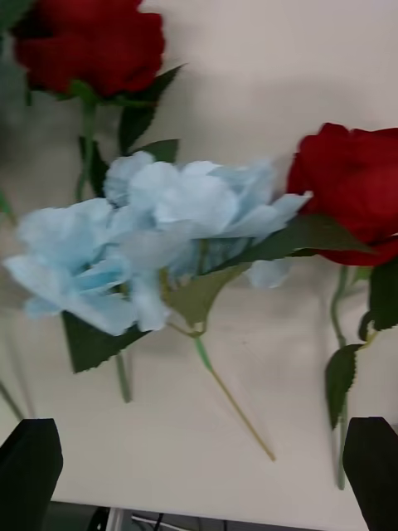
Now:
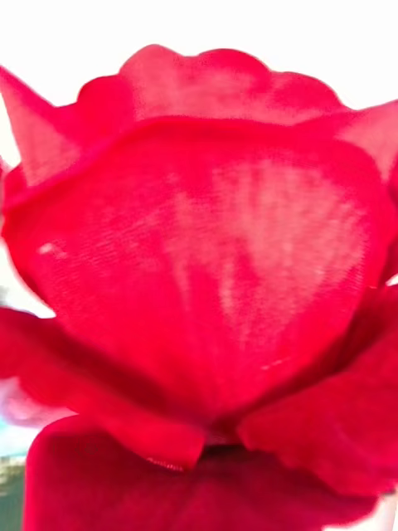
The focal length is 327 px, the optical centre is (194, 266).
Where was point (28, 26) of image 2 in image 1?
out of view
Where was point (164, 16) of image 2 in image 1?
out of view
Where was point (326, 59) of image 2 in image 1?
out of view
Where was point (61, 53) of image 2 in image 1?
out of view
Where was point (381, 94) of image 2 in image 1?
out of view
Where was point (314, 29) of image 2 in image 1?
out of view
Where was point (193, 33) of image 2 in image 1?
out of view
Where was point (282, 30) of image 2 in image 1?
out of view
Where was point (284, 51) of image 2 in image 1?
out of view
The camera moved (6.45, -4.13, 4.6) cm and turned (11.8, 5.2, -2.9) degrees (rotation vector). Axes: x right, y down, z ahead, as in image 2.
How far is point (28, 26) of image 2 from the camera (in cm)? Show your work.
In image 1: out of view, so can't triangulate
Depth ≈ 16.7 cm
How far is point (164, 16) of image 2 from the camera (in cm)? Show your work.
In image 1: out of view, so can't triangulate
Depth ≈ 16.3 cm
